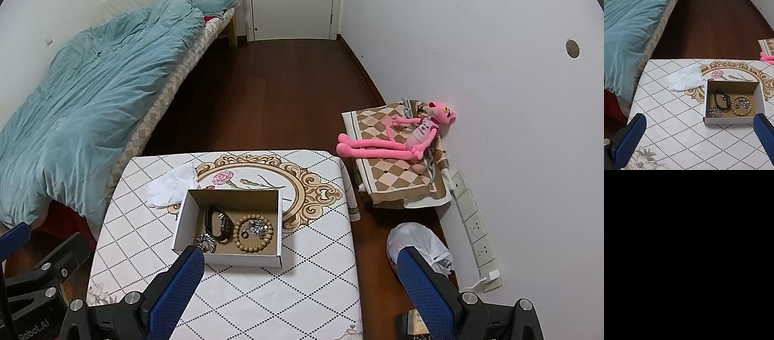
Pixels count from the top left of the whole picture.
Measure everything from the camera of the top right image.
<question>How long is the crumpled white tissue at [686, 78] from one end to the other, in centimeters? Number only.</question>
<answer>13</answer>
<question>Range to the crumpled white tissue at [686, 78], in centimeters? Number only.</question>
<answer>49</answer>
